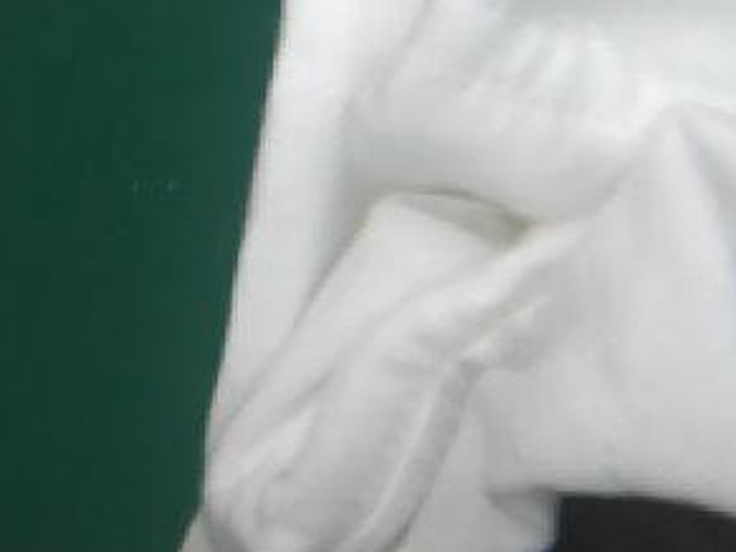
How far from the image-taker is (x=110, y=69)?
31.2 cm

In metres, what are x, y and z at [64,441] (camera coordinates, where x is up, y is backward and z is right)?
(-0.040, -0.301, -0.073)

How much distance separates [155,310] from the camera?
288 mm

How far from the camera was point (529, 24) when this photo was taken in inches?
4.35

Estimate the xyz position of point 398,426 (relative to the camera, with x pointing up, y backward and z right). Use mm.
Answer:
(-13, -113, 3)

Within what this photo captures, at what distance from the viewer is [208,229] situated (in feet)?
0.922

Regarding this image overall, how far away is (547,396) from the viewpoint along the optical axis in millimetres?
109

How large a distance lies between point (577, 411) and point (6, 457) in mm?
237

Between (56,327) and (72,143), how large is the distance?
48 mm

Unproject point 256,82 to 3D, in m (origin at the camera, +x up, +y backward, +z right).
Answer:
(0.044, -0.279, -0.025)

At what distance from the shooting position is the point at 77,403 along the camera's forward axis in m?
0.300

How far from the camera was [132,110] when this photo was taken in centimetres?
30.5

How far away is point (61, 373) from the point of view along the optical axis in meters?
0.306

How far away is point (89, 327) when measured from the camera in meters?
0.301
